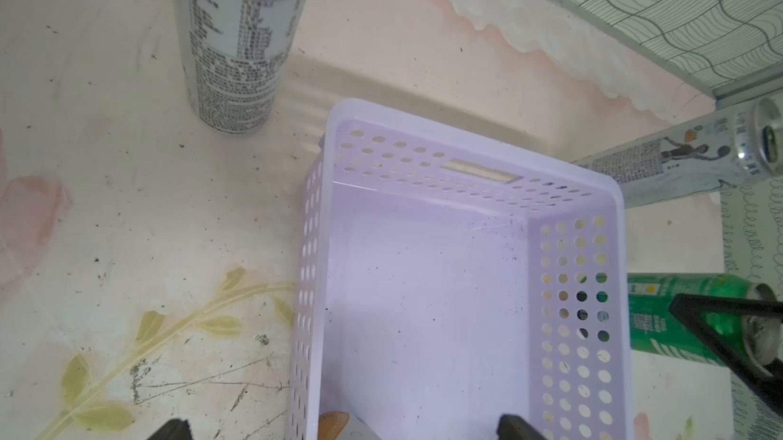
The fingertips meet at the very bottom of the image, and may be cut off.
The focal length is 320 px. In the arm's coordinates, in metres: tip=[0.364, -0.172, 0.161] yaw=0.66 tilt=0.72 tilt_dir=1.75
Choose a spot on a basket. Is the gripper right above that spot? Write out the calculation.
Basket: pixel (462, 298)
Where the gripper would land: (268, 362)
Error right in the image ≈ 0.172 m
Error up in the image ≈ 0.042 m
Image right, in the arm's axes = (cos(yaw), sin(yaw)) = (cos(0.66), sin(0.66)) = (0.790, 0.613)
Image up, in the arm's axes = (-sin(yaw), cos(yaw)) = (-0.613, 0.790)
Move = error right × image right + error up × image up = 0.172 × (0.790, 0.613) + 0.042 × (-0.613, 0.790) = (0.110, 0.139) m
New position = tip + move = (0.364, -0.172) + (0.110, 0.139) = (0.474, -0.033) m
Distance to move = √(0.110² + 0.139²) = 0.177 m
Lined up (within 0.02 m)? 0.177 ≥ 0.02, so no
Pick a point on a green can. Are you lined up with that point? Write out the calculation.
Green can: pixel (659, 334)
Where the gripper would land: (268, 362)
Error right in the image ≈ 0.296 m
Error up in the image ≈ 0.015 m
Image right, in the arm's axes = (cos(yaw), sin(yaw)) = (cos(0.66), sin(0.66)) = (0.790, 0.613)
Image up, in the arm's axes = (-sin(yaw), cos(yaw)) = (-0.613, 0.790)
Move = error right × image right + error up × image up = 0.296 × (0.790, 0.613) + 0.015 × (-0.613, 0.790) = (0.225, 0.193) m
New position = tip + move = (0.364, -0.172) + (0.225, 0.193) = (0.589, 0.021) m
Distance to move = √(0.225² + 0.193²) = 0.296 m
Lined up (within 0.02 m)? 0.296 ≥ 0.02, so no
